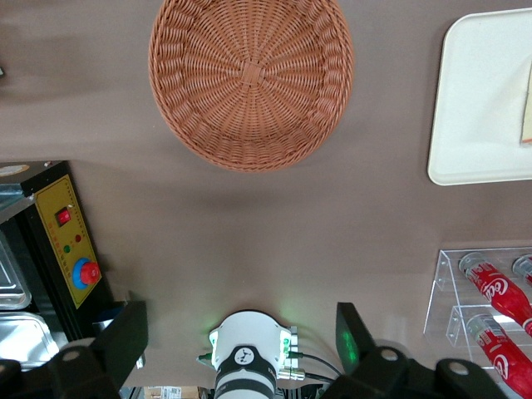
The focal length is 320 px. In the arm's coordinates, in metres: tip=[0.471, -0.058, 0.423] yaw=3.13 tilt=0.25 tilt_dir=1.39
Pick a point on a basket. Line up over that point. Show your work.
Basket: at (252, 75)
Going straight down, the gripper lands at: (269, 137)
Error right in the picture ≈ -0.026 m
Error up in the picture ≈ 0.098 m
Picture right, in the arm's axes = (cos(yaw), sin(yaw)) = (cos(3.13), sin(3.13)) = (-1.000, 0.012)
Picture up, in the arm's axes = (-sin(yaw), cos(yaw)) = (-0.012, -1.000)
Move = error right × picture right + error up × picture up = -0.026 × (-1.000, 0.012) + 0.098 × (-0.012, -1.000) = (0.025, -0.098) m
New position = tip + move = (0.471, -0.058) + (0.025, -0.098) = (0.496, -0.156) m
Length of the move = √(0.025² + (-0.098)²) = 0.101 m
Already lined up (within 0.02 m)? 0.101 ≥ 0.02, so no
